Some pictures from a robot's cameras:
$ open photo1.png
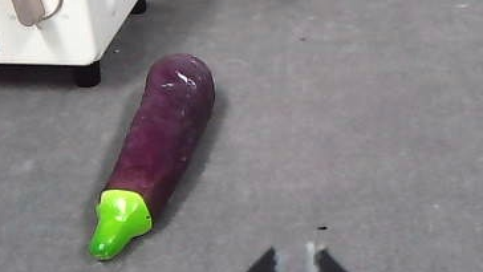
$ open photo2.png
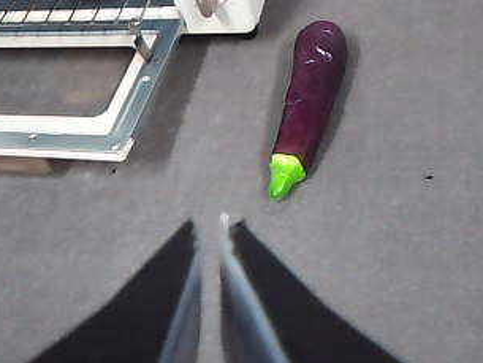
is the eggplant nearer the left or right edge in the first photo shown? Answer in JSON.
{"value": "left"}
